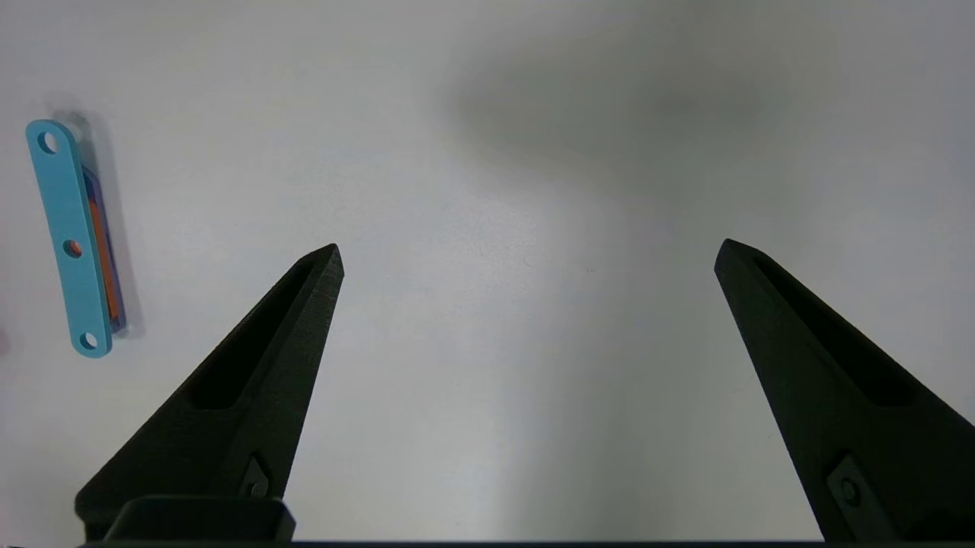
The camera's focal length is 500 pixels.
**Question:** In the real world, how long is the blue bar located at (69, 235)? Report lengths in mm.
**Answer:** about 117 mm

